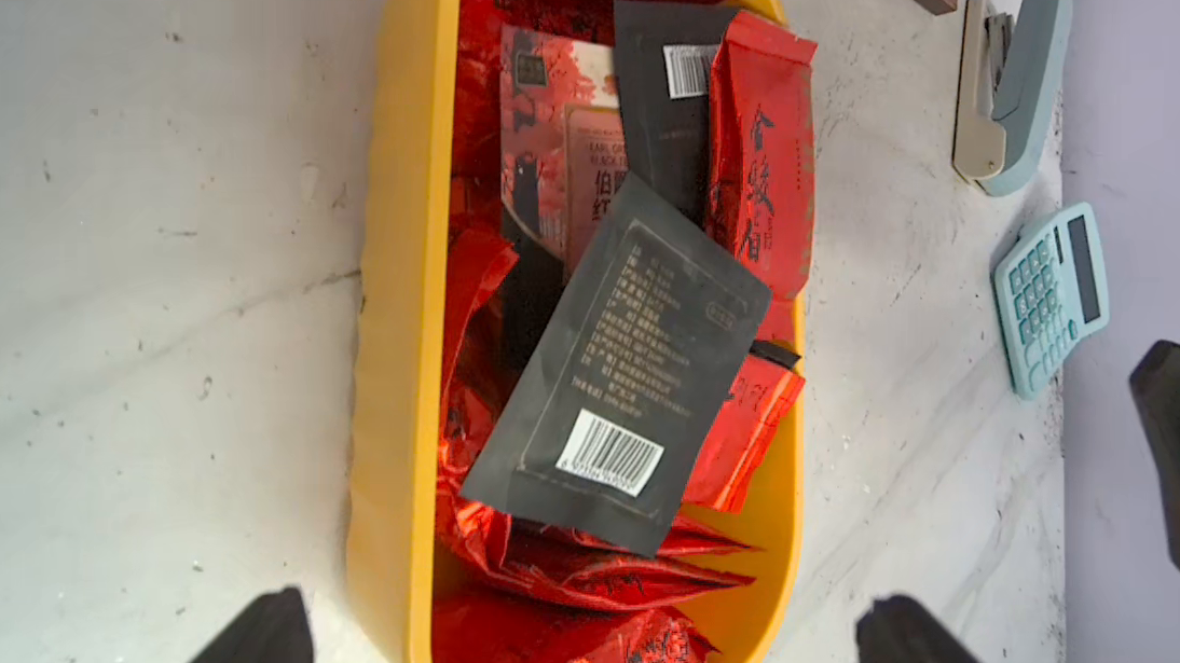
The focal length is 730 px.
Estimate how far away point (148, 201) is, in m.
0.19
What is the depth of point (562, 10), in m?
0.26
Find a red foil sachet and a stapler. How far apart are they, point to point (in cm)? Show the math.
Red foil sachet: at (758, 213), depth ≈ 24.3 cm
Stapler: at (1011, 69), depth ≈ 54.8 cm
Offset across the image ≈ 28.0 cm
Depth offset = 54.8 − 24.3 = 30.5 cm
Straight-line distance = √(offset across the image² + depth offset²) = √(28.0² + 30.5²) = 41.4 cm
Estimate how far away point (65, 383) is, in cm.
17.9
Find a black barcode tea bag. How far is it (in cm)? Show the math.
Pixel: (593, 446)
Edge pixels: (557, 524), (706, 236)
Apparent size = √((706 − 557)² + (524 − 236)²) = 324 px
Real size ≈ 8.7 cm
Depth = focal length × real size ÷ apparent size = 730 × 8.7 ÷ 324 = 19.6 cm
